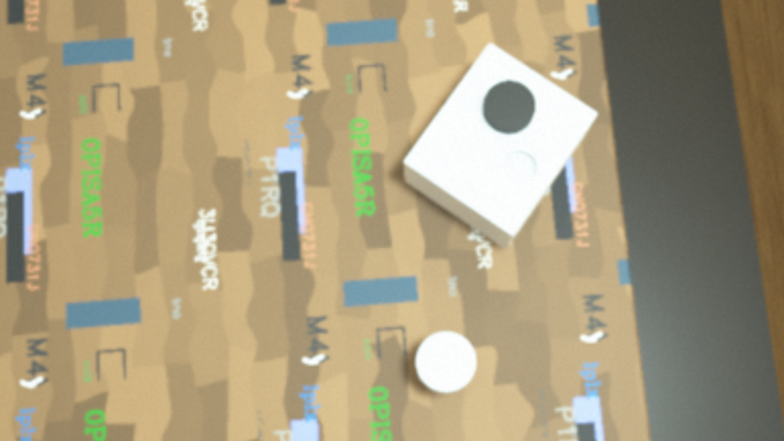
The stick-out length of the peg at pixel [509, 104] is 11 millimetres.
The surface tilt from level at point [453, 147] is 0°.
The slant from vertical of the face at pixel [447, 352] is 90°.
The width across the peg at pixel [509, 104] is 42 millimetres.
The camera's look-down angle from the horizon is 77°.
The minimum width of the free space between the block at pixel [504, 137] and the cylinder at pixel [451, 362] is 86 millimetres.
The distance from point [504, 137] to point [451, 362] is 181 millimetres.
